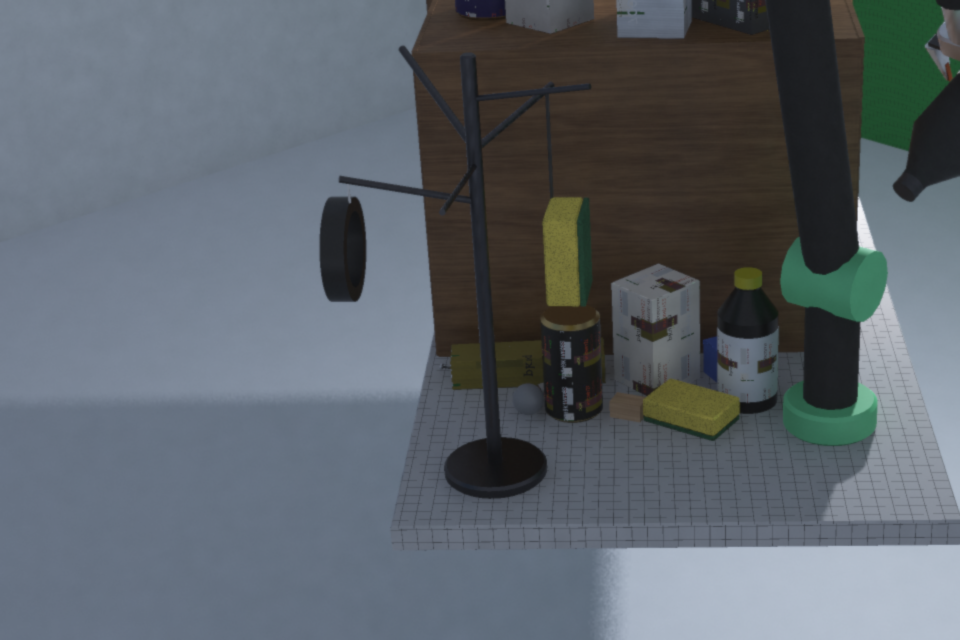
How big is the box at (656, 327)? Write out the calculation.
Physical span: about 14.2 cm
Edge pixels: (656, 265), (656, 388)
Apparent span = 388 - 265 = 123 px
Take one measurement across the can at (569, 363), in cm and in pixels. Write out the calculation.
Physical span: about 6.4 cm
Edge pixels: (543, 365), (601, 362)
Apparent span = sqrt((601 - 543)^2 + (365 - 362)^2) = 58 px
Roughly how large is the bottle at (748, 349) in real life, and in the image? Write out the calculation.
Physical span: about 16.6 cm
Edge pixels: (748, 267), (748, 413)
Apparent span = 413 - 267 = 146 px
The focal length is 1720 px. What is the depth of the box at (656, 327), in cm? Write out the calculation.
Depth = focal length * physical span / apparent span = 1720 * 14.2 / 123 = 198.6 cm
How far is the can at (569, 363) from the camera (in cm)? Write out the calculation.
Depth = focal length * physical span / apparent span = 1720 * 6.4 / 58 = 189.8 cm
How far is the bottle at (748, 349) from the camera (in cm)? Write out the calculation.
Depth = focal length * physical span / apparent span = 1720 * 16.6 / 146 = 195.6 cm
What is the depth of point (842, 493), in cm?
176.3
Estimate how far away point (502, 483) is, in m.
1.795
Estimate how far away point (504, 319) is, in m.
2.063
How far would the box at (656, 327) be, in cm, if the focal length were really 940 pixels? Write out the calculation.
Depth = focal length * physical span / apparent span = 940 * 14.2 / 123 = 108.5 cm
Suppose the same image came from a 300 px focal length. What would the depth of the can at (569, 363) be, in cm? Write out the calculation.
Depth = focal length * physical span / apparent span = 300 * 6.4 / 58 = 33.1 cm
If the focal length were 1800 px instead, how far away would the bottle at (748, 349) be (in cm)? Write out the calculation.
Depth = focal length * physical span / apparent span = 1800 * 16.6 / 146 = 204.7 cm
